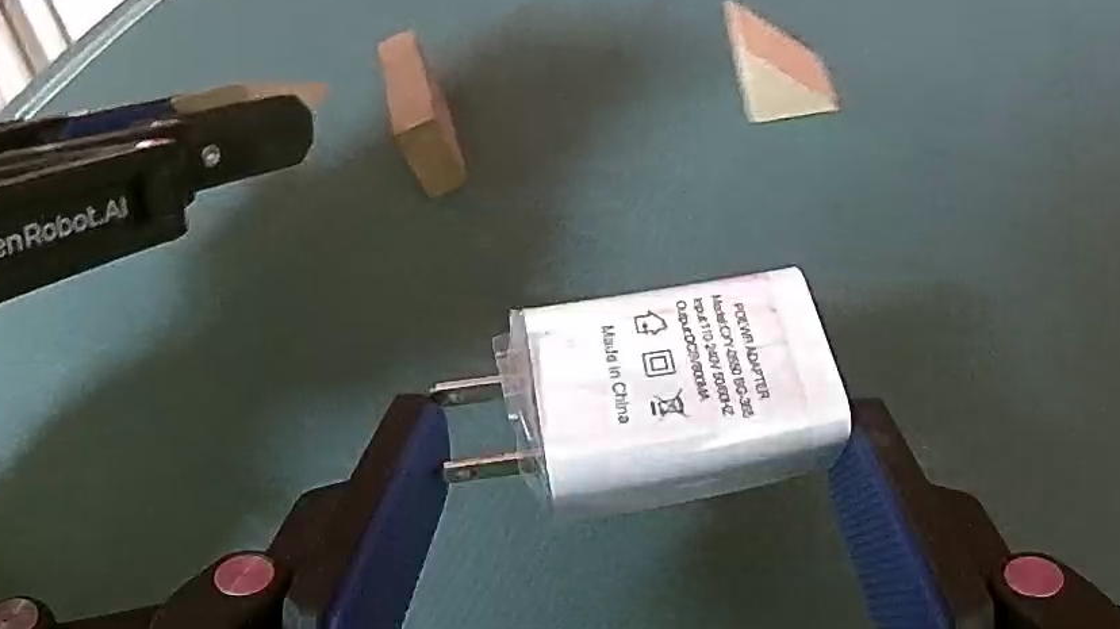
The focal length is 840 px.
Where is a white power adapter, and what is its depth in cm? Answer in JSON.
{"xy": [695, 391], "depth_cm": 11.1}
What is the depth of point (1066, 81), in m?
0.243
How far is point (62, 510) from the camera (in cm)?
18.1
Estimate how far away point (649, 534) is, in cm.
16.0
